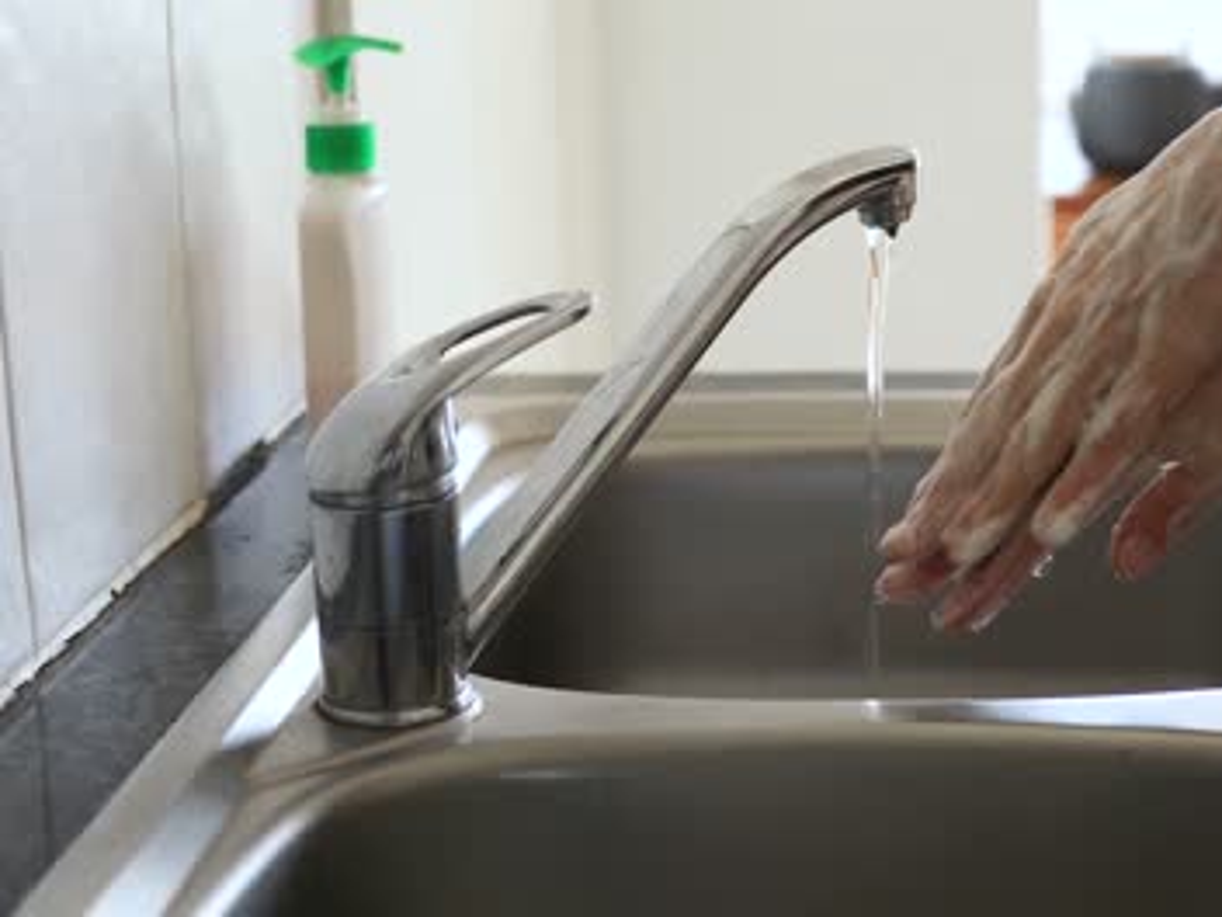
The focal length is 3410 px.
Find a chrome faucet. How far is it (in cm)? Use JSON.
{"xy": [411, 456], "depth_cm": 114.2}
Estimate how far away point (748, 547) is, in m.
1.513
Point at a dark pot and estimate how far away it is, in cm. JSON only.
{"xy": [1143, 105], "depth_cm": 303.9}
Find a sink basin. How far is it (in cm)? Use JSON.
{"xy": [817, 626], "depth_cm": 150.6}
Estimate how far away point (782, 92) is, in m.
2.576
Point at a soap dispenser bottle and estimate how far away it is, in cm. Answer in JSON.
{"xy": [341, 230], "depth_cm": 140.3}
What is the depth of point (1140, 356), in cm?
114.2
